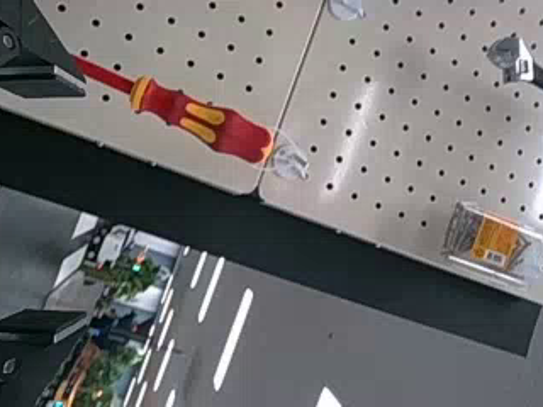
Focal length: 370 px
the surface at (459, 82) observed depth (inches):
16.0
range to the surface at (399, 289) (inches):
17.0
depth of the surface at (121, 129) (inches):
12.7
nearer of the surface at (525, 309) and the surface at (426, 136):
surface at (426, 136)
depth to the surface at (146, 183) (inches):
14.1
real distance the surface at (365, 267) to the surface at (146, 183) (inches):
10.0
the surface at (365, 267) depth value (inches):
16.6
